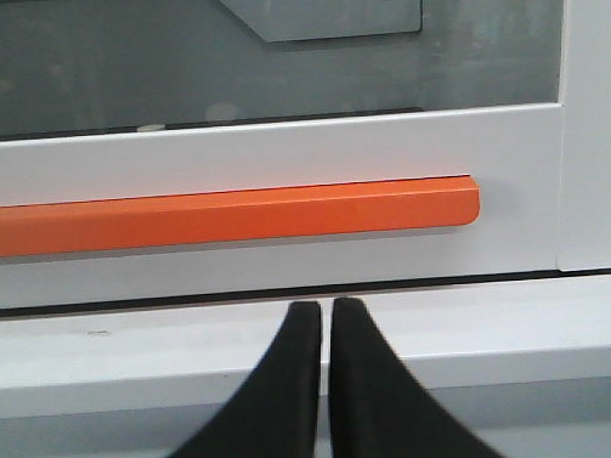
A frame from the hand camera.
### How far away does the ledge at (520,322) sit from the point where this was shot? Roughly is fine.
33 centimetres.

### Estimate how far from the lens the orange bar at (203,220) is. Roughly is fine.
34 centimetres.

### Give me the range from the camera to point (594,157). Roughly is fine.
34 centimetres.

